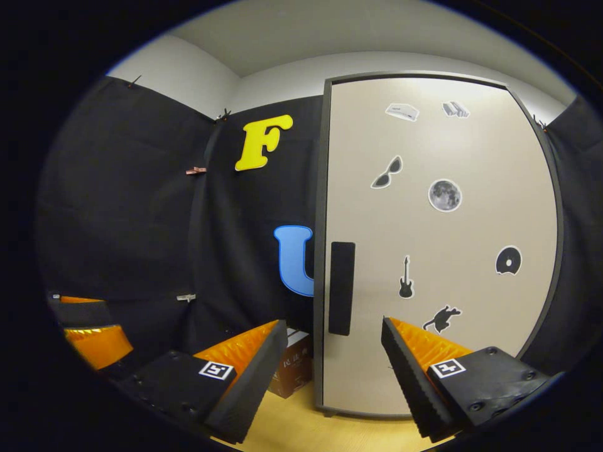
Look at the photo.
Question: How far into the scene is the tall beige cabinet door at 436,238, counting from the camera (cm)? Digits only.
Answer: 20.9

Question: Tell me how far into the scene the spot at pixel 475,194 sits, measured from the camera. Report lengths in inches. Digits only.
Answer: 7.2

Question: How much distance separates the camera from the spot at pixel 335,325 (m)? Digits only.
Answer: 0.264

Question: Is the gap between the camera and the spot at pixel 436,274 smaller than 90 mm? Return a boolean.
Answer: False

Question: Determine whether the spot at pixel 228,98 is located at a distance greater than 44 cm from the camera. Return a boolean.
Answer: True

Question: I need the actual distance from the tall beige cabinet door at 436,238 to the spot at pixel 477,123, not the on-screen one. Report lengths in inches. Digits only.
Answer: 8.4

